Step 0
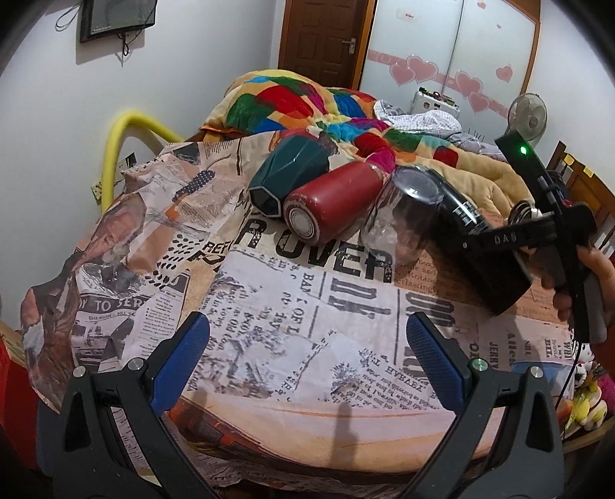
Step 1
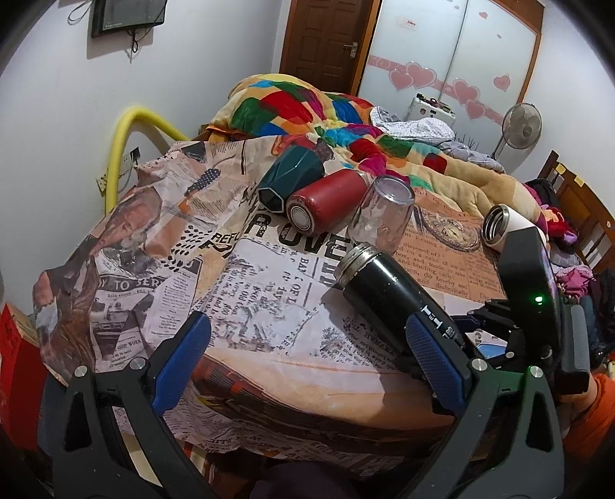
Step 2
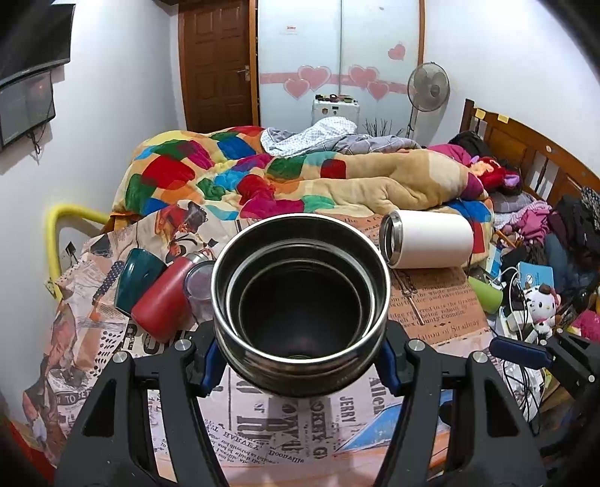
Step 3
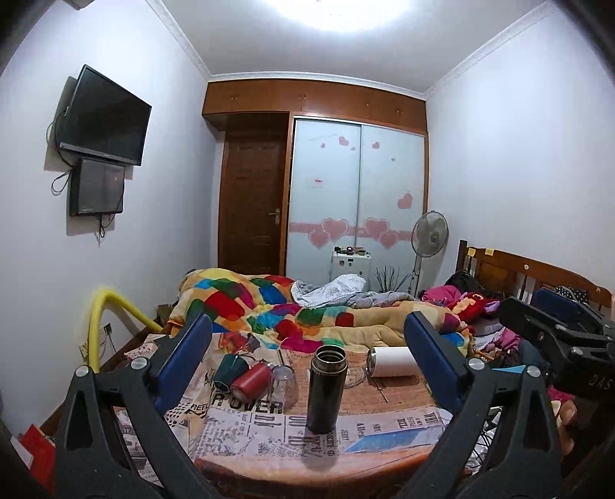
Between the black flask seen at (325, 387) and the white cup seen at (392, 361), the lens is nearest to the black flask.
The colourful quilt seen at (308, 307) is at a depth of 118.0 cm.
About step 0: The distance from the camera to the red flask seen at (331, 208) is 21.4 cm.
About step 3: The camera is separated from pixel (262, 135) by 286.9 cm.
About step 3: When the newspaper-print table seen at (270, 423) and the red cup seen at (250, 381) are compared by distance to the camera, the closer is the newspaper-print table.
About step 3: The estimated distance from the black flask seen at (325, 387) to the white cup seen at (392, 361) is 26.5 cm.
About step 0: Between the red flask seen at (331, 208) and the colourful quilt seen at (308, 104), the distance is 59.8 cm.
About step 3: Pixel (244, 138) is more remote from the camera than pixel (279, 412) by 243.5 cm.
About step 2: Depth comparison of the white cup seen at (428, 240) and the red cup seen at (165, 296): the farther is the white cup.
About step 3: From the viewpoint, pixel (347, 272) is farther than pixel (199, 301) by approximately 120.8 cm.
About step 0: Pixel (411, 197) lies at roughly 18.9 cm from the camera.
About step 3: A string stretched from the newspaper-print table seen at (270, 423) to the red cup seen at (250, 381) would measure 11.0 cm.
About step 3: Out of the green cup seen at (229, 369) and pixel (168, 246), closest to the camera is the green cup seen at (229, 369).
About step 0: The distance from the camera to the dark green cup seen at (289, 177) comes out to 23.6 cm.
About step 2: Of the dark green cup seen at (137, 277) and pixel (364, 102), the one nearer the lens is the dark green cup seen at (137, 277).
